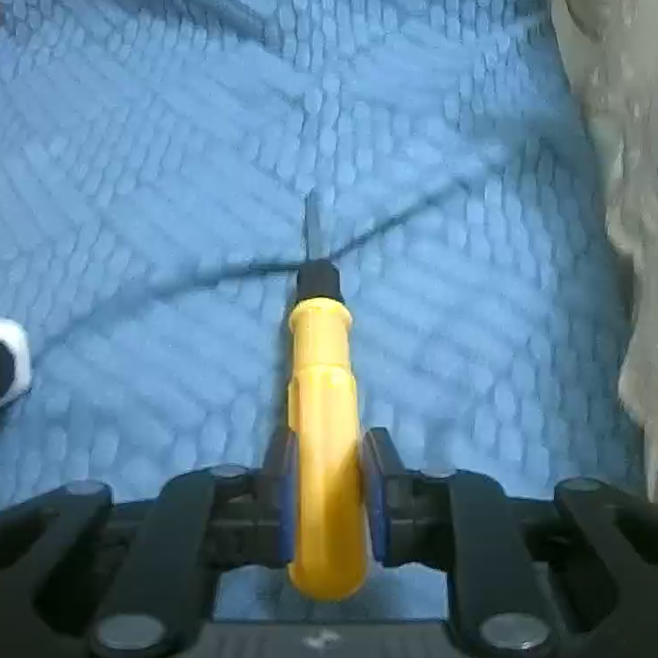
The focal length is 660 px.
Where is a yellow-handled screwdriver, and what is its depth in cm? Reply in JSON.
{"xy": [331, 527], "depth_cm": 12.8}
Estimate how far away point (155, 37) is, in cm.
33.6
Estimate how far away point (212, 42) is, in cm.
33.1
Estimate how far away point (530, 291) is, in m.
0.235
